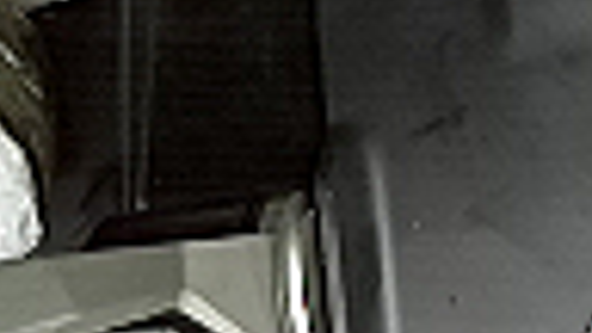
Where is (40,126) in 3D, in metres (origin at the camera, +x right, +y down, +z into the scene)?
(-0.179, -0.028, 0.390)

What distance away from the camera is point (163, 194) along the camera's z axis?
52.7 cm

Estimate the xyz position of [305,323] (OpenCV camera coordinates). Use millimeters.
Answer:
(6, 106, 370)

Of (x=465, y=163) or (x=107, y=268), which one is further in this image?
(x=465, y=163)

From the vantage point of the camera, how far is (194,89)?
1.762 feet

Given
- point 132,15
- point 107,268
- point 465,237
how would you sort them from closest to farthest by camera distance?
point 107,268
point 465,237
point 132,15

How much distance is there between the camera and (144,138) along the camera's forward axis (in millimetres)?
543

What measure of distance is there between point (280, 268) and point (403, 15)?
245 millimetres

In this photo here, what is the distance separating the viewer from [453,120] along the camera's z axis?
1.498ft

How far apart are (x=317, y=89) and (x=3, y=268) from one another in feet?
1.130

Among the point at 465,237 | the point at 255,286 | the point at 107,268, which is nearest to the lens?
the point at 107,268

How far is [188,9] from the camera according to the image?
1.830 feet

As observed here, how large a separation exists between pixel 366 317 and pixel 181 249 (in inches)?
7.69

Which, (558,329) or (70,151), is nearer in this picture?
(558,329)

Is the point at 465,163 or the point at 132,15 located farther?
the point at 132,15

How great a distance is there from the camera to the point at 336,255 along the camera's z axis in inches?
16.88

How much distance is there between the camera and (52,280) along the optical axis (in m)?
0.205

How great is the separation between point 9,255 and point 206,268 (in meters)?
0.133

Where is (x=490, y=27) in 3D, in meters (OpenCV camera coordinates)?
(0.157, -0.113, 0.459)

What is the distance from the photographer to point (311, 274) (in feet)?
1.280

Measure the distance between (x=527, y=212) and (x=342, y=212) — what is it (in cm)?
14.2

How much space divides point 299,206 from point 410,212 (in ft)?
0.329

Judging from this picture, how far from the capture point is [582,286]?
16.21 inches
